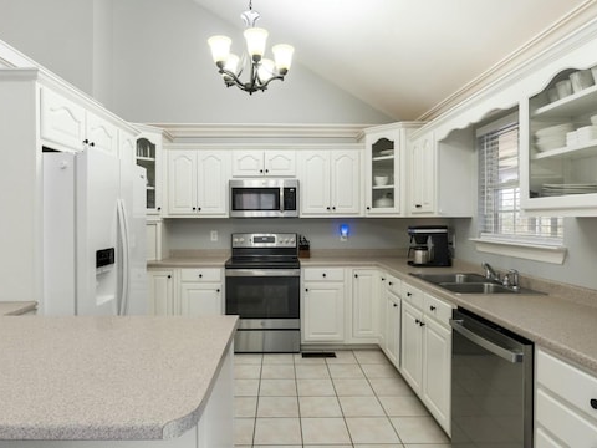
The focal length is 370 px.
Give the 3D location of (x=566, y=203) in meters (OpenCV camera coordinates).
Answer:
(1.16, -0.09, 1.66)

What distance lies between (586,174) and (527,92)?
0.52 metres

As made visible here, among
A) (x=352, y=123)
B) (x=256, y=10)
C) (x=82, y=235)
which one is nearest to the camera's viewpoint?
(x=82, y=235)

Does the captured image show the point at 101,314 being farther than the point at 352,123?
No

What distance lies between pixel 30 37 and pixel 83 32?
61 cm

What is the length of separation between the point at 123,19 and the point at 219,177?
2.07m

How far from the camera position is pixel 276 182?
3.79m

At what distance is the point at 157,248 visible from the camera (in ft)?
12.1

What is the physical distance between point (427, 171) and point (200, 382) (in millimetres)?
2872

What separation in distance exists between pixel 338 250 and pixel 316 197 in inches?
28.0

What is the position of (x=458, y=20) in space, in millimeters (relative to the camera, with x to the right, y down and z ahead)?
(1005, -1284, 2381)

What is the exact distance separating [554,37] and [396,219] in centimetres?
233

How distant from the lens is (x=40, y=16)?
3.03 meters

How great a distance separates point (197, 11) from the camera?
4.03 metres

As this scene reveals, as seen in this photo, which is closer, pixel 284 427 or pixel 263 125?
pixel 284 427

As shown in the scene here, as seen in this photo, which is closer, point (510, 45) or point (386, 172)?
point (510, 45)

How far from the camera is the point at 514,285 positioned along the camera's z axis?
2412 millimetres

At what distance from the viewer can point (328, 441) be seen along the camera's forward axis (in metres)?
2.22

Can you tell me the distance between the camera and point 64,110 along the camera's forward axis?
1.95 meters

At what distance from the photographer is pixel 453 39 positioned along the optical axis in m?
2.57

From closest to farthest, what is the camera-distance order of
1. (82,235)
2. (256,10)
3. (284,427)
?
(82,235) < (284,427) < (256,10)

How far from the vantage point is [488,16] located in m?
2.23

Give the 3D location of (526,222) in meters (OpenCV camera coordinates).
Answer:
(1.54, -0.01, 2.56)
